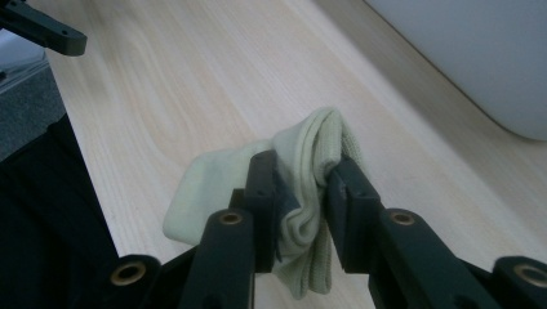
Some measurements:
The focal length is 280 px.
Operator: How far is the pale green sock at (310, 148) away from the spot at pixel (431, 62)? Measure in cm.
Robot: 14.8 centimeters
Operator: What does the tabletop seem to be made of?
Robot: Light wood or wood-look laminate
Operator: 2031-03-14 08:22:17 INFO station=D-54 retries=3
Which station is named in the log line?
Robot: The station named in the log line is D-54.
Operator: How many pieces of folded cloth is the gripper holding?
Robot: The gripper is holding one piece of folded cloth.
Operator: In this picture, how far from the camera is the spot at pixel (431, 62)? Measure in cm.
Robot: 18.9 centimeters
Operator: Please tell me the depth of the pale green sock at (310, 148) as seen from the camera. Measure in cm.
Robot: 9.3 centimeters
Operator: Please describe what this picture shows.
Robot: A black gripper is pinching a folded, pale green knitted item that looks like a sock, over a light wood-grain tabletop.
